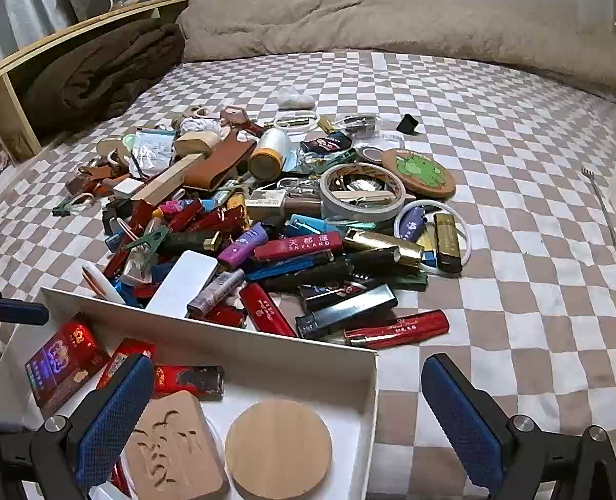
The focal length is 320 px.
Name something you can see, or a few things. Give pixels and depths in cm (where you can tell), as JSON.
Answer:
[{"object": "white case", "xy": [182, 284], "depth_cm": 26.8}, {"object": "white box", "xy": [369, 405]}, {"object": "carved wooden block", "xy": [172, 451], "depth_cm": 16.0}, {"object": "red lighter", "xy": [397, 328], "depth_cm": 22.5}, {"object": "beige duvet", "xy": [389, 31], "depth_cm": 85.1}, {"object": "round wooden disc", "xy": [279, 451], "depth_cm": 16.5}]

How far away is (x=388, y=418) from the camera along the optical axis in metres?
0.18

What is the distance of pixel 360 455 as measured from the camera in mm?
162

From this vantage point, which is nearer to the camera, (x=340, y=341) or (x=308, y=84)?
(x=340, y=341)

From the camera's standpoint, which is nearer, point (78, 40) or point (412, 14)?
point (78, 40)

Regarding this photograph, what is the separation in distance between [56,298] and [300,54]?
103.0 cm

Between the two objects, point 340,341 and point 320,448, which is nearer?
point 320,448

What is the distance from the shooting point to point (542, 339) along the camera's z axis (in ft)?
0.67

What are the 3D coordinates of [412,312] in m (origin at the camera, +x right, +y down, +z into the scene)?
(0.087, 0.051, 0.247)

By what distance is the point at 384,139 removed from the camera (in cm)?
44.0

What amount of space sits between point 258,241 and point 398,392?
0.19 m

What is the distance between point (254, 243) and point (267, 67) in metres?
0.79

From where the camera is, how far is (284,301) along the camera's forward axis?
0.879 feet

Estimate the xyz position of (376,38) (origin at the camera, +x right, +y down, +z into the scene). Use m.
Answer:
(0.239, -0.712, 0.871)

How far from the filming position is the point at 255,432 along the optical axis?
174 millimetres

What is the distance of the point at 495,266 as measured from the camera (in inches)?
10.55

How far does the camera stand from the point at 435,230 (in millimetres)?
305

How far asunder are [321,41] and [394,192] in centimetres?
87.7
